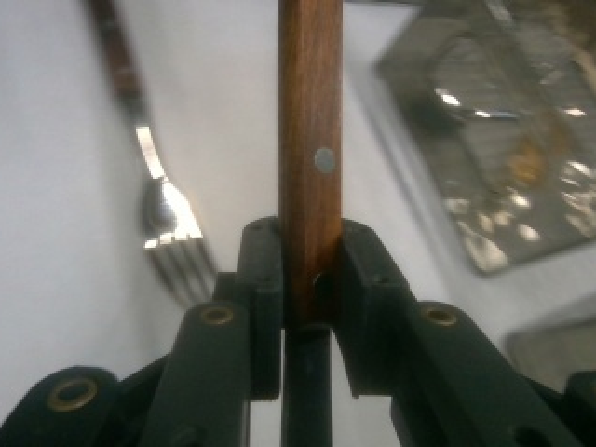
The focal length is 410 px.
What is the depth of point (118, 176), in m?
0.167
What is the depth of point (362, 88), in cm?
24.8
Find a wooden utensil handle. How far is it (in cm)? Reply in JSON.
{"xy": [306, 161], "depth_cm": 8.9}
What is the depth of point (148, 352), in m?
0.145
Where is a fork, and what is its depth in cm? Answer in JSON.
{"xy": [176, 246], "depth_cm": 16.4}
